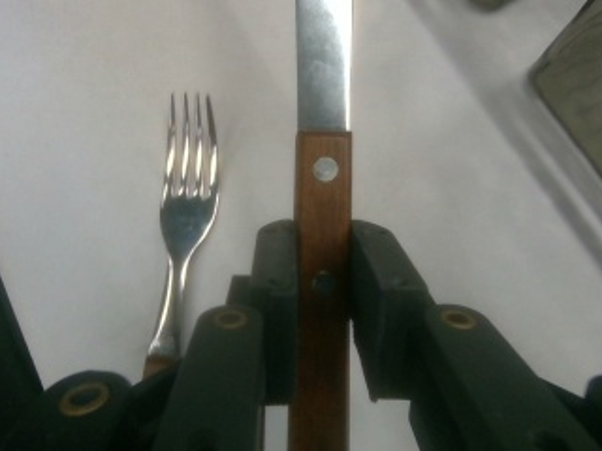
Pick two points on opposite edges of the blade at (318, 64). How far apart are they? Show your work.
True size ≈ 1.1 cm
Opposite edges: (298, 64), (348, 64)
Size in pixels = 348 - 298 = 50 px
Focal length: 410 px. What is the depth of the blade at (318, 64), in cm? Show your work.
Depth = focal length · true size / size in pixels = 410 · 1.1 / 50 = 9.0 cm
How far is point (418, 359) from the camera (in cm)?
7.0
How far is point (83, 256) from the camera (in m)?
0.172
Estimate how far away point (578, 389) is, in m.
0.153
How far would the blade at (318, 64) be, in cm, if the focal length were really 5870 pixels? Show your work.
Depth = focal length · true size / size in pixels = 5870 · 1.1 / 50 = 129.1 cm
